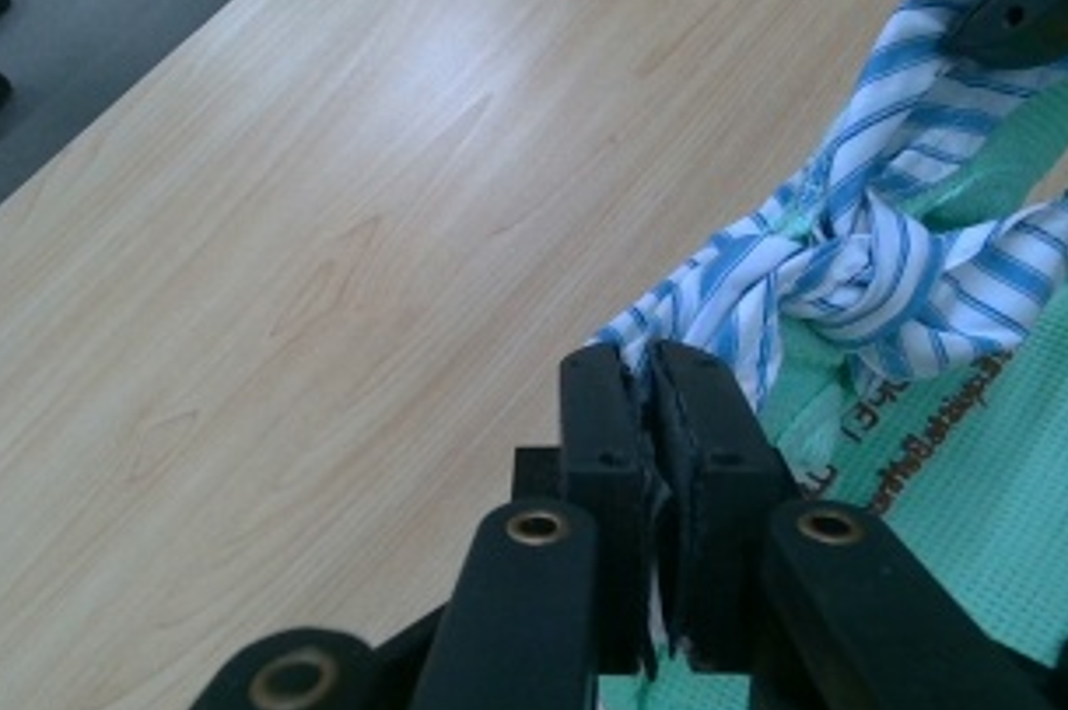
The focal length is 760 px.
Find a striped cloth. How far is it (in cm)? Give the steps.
Position in the image: (919, 299)
Edge pixels: (818, 155), (1016, 337)
Size in the image = √((1016 - 818)² + (337 - 155)²) = 269 px
Real size ≈ 4.7 cm
Depth = focal length × real size / size in the image = 760 × 4.7 / 269 = 13.3 cm
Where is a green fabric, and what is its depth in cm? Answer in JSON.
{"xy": [1045, 463], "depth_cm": 19.8}
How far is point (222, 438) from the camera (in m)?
0.262
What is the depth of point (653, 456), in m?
0.095
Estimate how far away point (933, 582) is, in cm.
6.2
